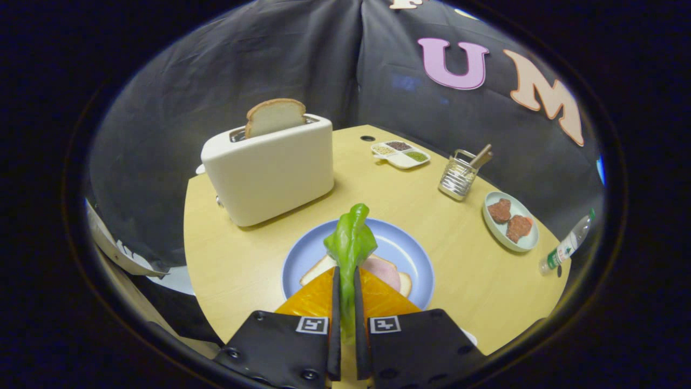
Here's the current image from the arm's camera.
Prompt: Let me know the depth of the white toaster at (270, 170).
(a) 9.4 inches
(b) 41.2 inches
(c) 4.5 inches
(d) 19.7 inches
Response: a

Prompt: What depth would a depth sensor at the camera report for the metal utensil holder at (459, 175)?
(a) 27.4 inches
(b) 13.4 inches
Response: b

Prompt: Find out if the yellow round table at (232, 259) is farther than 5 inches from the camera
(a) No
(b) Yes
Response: b

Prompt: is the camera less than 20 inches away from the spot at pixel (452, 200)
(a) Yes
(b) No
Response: a

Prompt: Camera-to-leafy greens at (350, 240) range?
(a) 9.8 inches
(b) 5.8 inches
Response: b

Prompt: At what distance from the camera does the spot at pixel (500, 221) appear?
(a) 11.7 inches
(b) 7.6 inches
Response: a

